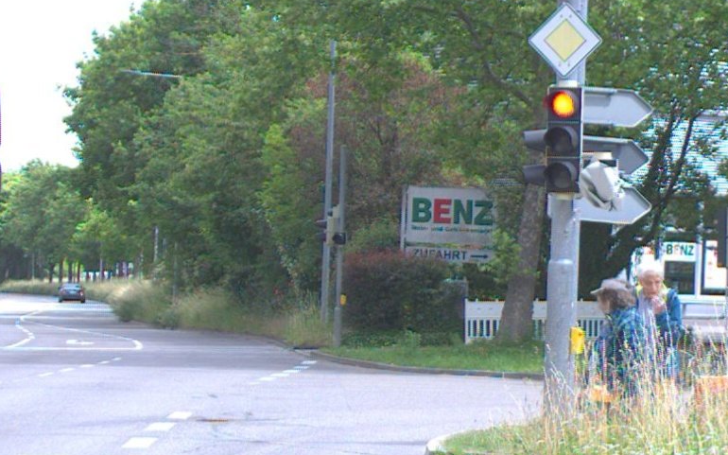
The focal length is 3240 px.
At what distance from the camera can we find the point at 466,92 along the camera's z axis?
76467mm

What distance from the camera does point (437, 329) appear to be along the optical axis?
232 feet

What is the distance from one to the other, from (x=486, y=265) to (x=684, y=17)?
16.0m

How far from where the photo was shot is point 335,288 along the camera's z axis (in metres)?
79.1

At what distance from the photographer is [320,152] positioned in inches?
3030

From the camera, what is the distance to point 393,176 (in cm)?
7572

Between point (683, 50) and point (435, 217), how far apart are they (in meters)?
12.5

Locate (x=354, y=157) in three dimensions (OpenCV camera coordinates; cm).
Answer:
(-23, -166, 7710)

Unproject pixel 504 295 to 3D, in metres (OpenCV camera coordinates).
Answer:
(3.11, 1.50, 71.73)

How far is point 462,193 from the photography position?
237 feet

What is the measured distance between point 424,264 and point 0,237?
173ft

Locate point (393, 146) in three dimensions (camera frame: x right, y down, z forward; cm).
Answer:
(70, -189, 7616)

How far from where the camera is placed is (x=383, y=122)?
75577mm

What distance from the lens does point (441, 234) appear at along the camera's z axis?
72.3 meters

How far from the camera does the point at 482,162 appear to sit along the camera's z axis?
66.8 metres
